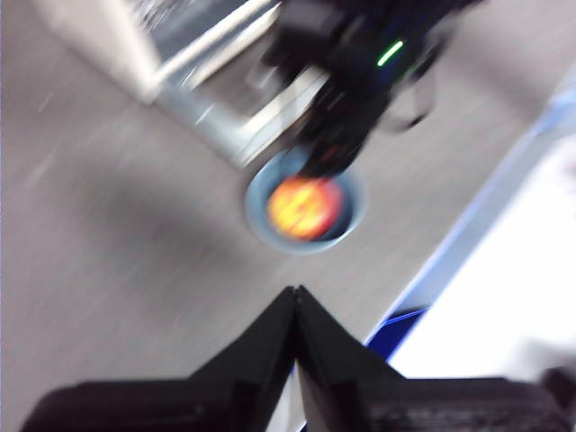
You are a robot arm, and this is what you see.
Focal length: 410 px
<question>How far are you from the blue bowl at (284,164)? Measure from the fingertips. Measure in cm. Number only.</question>
<answer>34.5</answer>
